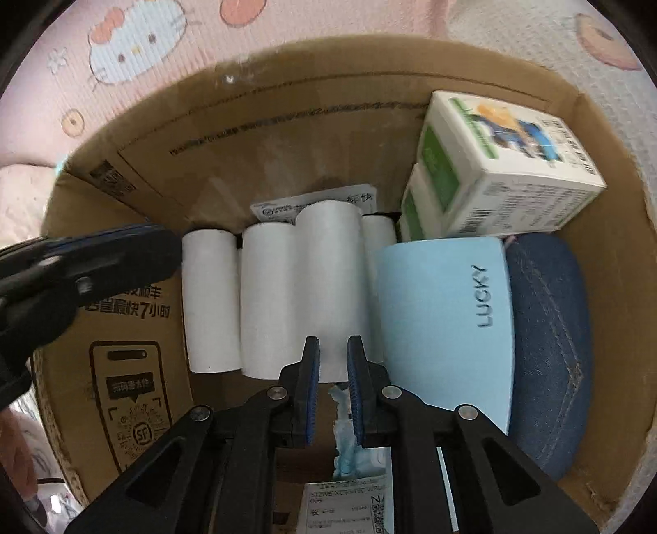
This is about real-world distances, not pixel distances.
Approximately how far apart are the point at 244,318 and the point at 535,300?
0.162m

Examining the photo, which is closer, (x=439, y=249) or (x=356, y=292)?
(x=439, y=249)

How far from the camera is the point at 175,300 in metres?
0.169

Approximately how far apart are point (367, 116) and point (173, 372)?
20.1 centimetres

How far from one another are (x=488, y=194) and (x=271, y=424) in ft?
0.338

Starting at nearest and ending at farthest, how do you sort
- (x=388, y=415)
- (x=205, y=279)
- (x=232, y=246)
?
(x=388, y=415), (x=205, y=279), (x=232, y=246)

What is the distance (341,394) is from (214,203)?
0.146 meters

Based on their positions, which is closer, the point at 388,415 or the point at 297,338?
the point at 388,415

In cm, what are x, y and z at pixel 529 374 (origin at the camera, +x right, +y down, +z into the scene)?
(9.2, 4.4, 8.2)

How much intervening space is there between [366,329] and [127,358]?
149 mm

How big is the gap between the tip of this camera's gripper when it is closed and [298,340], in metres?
0.026

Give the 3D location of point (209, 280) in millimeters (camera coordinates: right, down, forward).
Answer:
(-71, 2, 140)

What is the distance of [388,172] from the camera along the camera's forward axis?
0.423 ft

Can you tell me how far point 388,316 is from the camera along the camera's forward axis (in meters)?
0.103

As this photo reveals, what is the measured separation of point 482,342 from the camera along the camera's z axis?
8.6 centimetres

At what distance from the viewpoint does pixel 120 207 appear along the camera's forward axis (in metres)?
0.115

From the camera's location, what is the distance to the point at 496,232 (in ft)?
0.322

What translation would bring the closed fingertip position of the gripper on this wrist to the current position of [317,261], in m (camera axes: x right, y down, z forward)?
(-0.007, -0.046, 0.016)

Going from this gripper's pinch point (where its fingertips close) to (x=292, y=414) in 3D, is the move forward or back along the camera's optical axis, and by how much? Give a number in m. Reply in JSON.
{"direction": "back", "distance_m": 0.059}

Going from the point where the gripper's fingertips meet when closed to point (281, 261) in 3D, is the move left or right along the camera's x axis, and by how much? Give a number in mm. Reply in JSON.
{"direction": "left", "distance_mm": 28}

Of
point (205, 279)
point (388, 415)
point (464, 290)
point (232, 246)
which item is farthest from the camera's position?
point (232, 246)

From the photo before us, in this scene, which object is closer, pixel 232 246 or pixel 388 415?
pixel 388 415

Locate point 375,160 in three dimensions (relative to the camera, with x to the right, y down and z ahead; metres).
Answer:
(0.025, -0.061, 0.120)

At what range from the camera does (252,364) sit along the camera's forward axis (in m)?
0.152

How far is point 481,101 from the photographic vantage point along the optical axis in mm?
72

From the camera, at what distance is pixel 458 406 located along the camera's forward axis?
0.065 metres

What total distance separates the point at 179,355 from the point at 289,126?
172 mm
